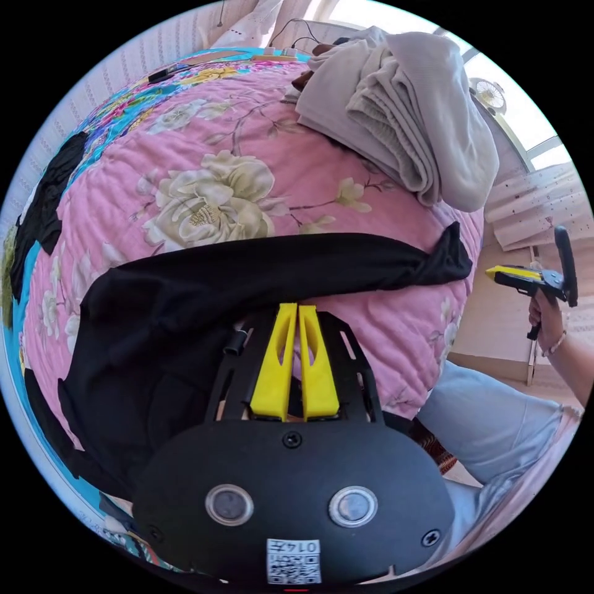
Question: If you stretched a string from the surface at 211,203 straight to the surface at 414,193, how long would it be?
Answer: approx. 348 mm

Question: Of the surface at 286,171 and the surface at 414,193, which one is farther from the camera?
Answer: the surface at 414,193

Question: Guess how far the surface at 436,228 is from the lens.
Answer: approx. 258 mm

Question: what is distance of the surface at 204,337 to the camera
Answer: approx. 180 mm

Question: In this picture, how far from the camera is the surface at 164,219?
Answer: approx. 182 mm

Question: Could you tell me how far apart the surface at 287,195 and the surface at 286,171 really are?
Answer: approx. 46 mm

